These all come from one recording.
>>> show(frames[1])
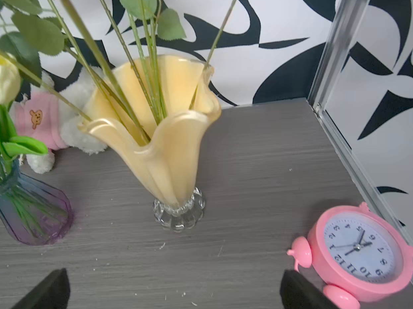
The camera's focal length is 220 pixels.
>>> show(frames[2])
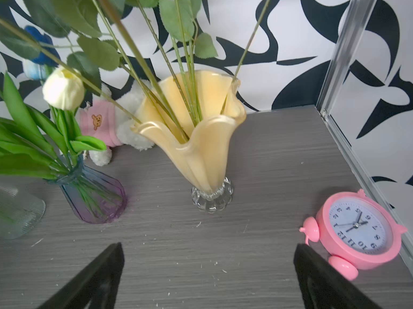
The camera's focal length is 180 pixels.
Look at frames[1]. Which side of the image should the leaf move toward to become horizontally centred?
Right
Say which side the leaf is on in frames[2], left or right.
Left
